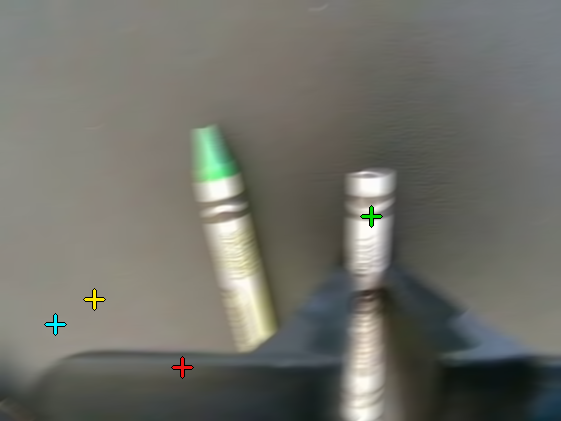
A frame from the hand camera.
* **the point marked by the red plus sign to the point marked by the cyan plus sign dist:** 13.2cm
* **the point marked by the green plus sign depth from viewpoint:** 9.0cm
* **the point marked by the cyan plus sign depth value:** 14.4cm
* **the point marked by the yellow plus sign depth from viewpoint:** 13.6cm
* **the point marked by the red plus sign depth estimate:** 3.6cm
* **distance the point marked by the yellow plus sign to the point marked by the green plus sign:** 10.1cm
